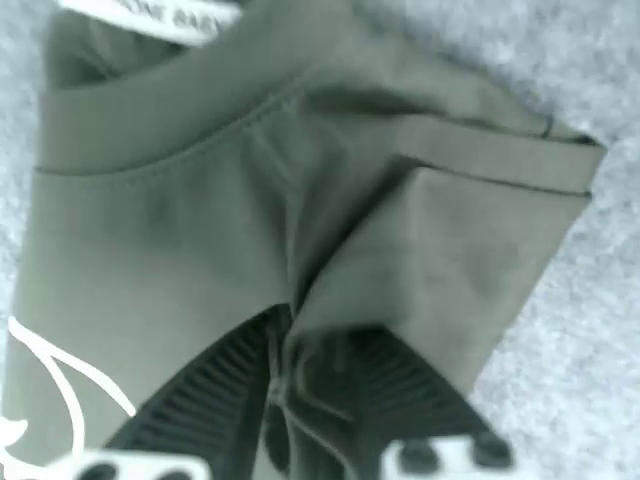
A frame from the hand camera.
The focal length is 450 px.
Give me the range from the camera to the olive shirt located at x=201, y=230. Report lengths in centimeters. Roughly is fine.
~13 cm
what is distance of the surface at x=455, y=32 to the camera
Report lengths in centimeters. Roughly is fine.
~12 cm
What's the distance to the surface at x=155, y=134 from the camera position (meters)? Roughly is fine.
~0.12 m
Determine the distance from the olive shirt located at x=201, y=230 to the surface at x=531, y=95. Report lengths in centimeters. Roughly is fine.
~10 cm
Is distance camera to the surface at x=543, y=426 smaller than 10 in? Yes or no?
yes
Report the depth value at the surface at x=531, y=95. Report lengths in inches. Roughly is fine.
~5 in
